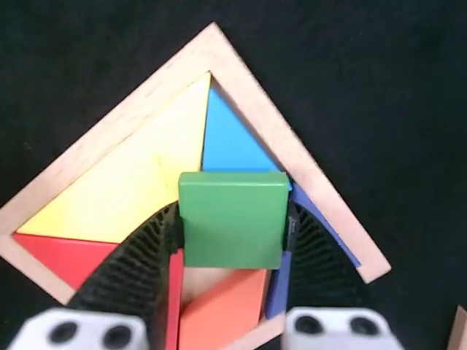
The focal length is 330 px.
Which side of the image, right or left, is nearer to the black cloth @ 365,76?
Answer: right
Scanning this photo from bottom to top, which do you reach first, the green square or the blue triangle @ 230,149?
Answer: the green square
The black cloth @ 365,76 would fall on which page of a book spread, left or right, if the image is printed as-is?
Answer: right
